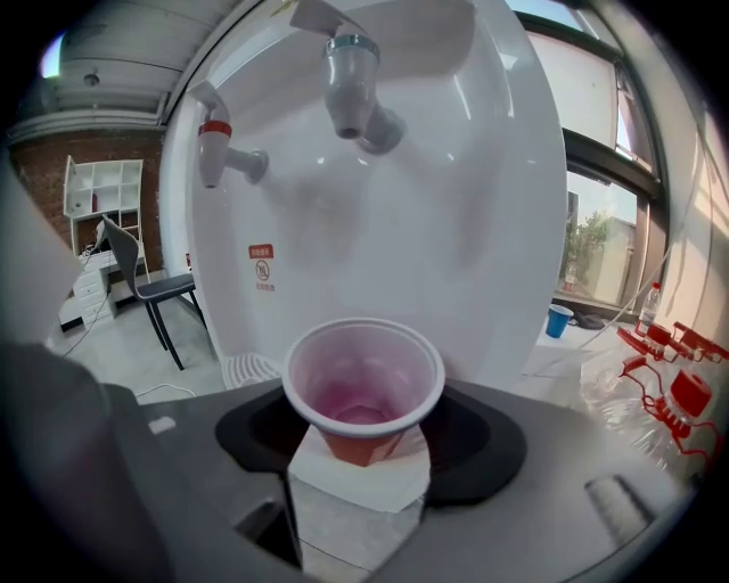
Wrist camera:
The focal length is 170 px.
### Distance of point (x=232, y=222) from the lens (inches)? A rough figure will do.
5in.

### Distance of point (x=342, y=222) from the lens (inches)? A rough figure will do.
4in.

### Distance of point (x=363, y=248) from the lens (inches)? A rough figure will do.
4in.

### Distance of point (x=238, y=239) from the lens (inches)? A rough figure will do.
5in.

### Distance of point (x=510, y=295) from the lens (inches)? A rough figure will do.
3in.

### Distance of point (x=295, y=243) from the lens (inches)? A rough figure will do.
5in.

